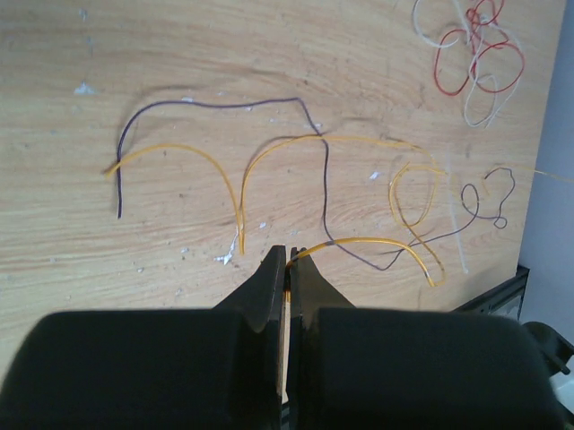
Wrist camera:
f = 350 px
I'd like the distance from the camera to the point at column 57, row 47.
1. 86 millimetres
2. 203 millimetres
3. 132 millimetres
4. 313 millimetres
2.
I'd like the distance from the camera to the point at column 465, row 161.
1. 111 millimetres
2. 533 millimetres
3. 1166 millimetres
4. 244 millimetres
2.
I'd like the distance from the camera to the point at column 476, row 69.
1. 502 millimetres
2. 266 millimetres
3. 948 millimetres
1.
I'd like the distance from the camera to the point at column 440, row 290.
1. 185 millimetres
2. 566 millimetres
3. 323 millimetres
2.
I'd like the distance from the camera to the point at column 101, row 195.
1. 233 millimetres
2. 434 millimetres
1.
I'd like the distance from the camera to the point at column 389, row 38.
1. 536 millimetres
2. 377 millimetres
2.
